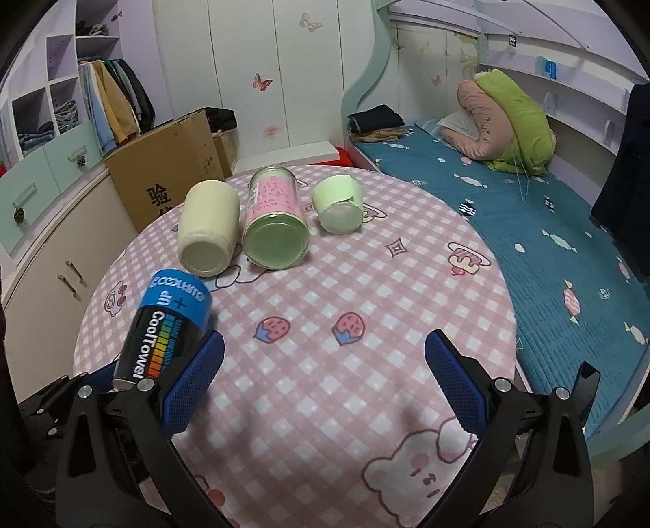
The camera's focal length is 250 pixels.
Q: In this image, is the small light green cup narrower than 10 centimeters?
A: Yes
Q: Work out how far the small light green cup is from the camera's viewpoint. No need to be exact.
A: Roughly 26 centimeters
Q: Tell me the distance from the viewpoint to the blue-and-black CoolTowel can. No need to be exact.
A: Roughly 15 centimeters
